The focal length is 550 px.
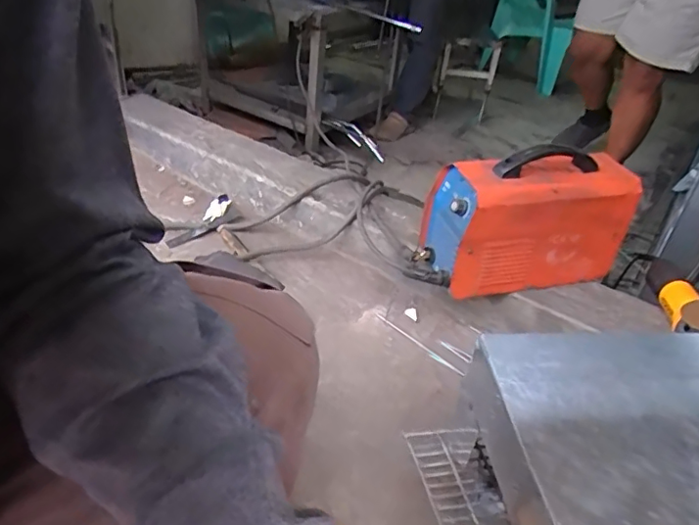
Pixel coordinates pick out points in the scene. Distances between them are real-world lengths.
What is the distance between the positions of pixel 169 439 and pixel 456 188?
742mm

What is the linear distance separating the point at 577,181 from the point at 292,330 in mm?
694

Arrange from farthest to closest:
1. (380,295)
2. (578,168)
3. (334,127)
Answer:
(334,127)
(380,295)
(578,168)

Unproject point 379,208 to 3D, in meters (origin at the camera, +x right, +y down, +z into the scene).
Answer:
(0.063, -0.115, 1.157)

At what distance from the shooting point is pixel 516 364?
0.575 m

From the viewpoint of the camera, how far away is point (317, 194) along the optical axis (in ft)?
3.972

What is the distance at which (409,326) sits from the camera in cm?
103.4

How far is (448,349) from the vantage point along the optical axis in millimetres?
989

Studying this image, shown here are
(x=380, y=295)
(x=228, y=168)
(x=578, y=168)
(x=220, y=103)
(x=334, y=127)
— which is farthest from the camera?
(x=220, y=103)

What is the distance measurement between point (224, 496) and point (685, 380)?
0.577 metres

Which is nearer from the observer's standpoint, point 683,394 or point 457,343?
point 683,394

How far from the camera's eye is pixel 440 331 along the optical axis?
3.383ft

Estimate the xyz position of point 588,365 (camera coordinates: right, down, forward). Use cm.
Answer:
(25.1, 10.8, 57.4)

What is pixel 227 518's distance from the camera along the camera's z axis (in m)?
0.201

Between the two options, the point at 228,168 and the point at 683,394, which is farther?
the point at 228,168

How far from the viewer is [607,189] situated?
0.885 meters

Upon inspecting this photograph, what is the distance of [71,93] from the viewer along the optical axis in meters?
0.228

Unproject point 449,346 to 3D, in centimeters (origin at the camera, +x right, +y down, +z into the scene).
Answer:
(18.3, 15.2, 99.4)

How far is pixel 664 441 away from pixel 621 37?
1.583m

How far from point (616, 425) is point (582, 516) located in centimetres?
12.2

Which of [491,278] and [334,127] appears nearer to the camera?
[491,278]

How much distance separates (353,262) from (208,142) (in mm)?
472

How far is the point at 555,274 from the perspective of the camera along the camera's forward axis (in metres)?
0.968
